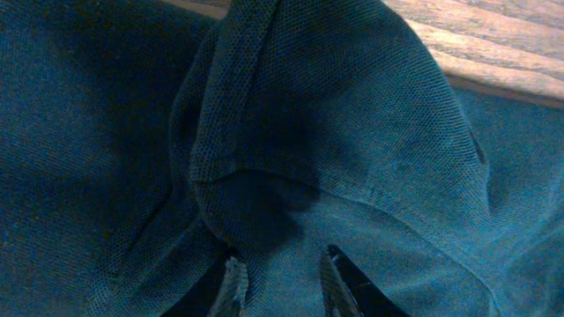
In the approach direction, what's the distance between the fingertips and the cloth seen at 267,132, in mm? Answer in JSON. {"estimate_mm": 23}
